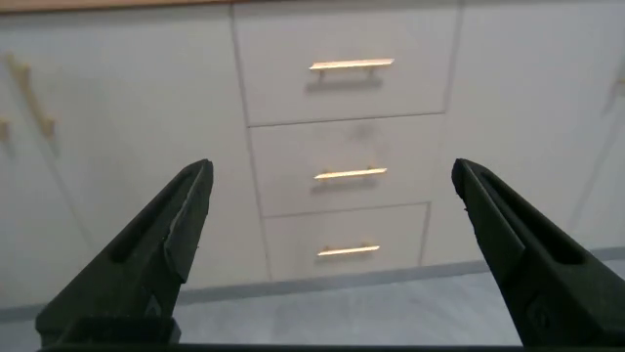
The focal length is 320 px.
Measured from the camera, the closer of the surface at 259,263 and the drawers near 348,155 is the drawers near 348,155.
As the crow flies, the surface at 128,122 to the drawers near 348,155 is 45 centimetres.
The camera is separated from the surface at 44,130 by 62 centimetres.
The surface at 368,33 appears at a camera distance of 58 centimetres.
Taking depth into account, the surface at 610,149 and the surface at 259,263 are 92 centimetres apart.
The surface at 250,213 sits 76 centimetres from the camera.
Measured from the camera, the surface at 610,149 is 76 centimetres away.
